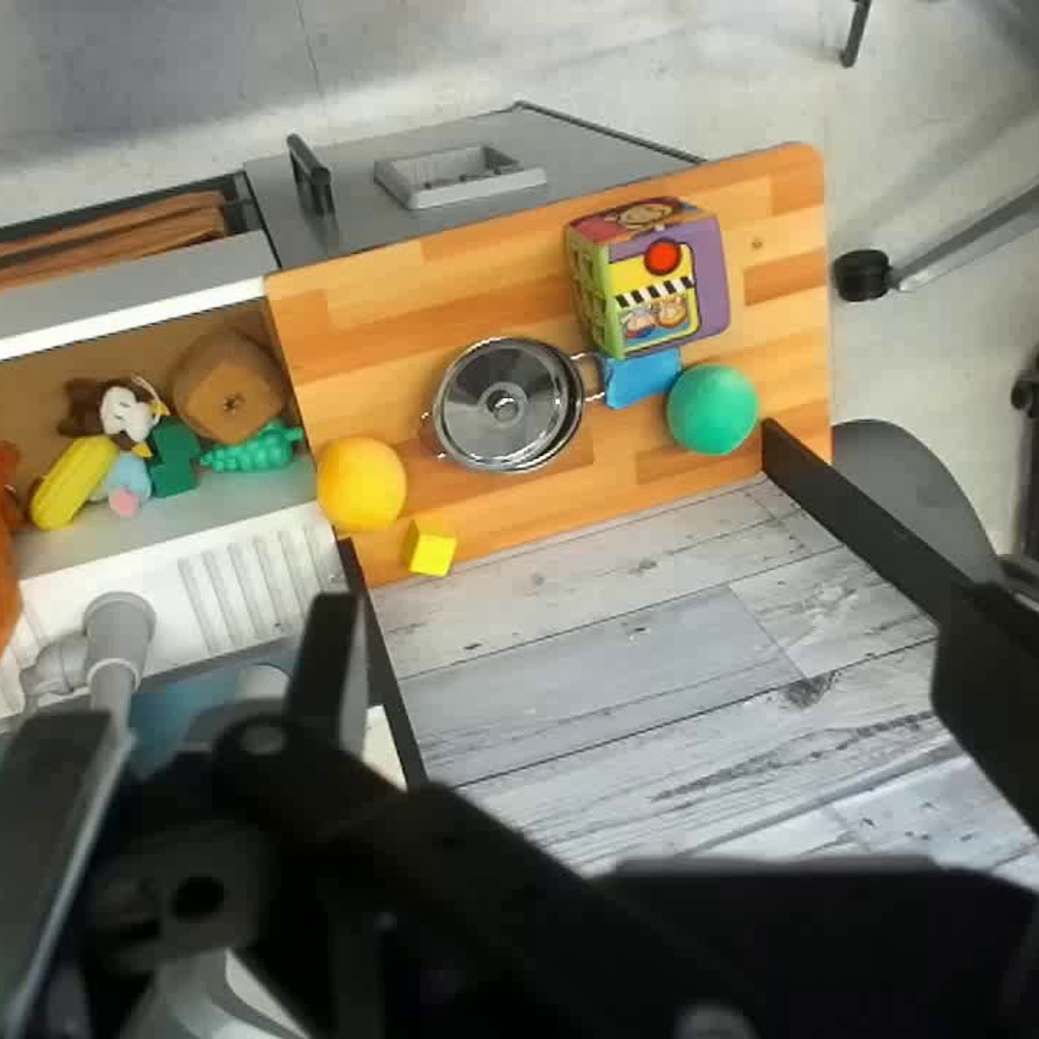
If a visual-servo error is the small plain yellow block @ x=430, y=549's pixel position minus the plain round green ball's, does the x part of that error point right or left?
left
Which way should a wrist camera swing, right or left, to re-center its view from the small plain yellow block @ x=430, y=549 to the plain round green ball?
right
